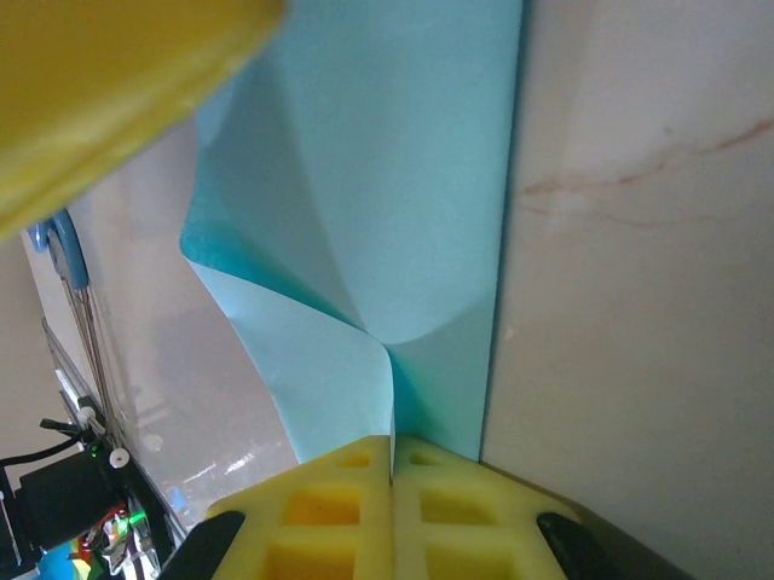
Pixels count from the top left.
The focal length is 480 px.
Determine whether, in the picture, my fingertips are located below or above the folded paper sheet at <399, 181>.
below

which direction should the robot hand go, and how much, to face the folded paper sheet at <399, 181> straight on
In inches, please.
right 0.0 and up 2.1

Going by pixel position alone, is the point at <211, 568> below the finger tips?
yes

